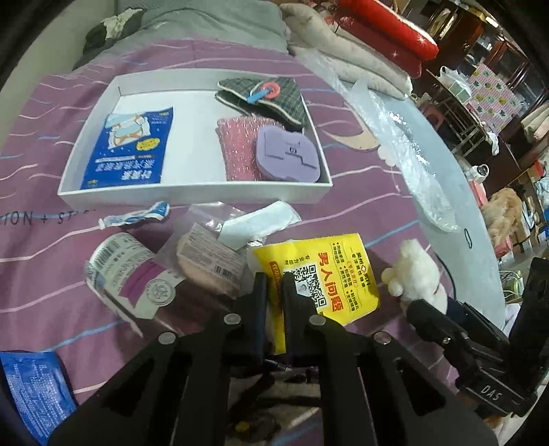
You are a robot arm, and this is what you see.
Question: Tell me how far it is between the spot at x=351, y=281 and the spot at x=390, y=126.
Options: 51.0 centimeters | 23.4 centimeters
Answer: 51.0 centimeters

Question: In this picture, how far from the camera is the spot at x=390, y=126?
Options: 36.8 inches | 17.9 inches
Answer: 17.9 inches

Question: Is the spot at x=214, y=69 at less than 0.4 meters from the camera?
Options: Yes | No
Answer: Yes

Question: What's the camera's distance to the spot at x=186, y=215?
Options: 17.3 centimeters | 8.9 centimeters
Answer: 17.3 centimeters

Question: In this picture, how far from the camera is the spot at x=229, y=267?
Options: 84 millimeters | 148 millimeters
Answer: 148 millimeters

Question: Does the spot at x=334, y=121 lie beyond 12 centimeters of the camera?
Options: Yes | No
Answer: Yes

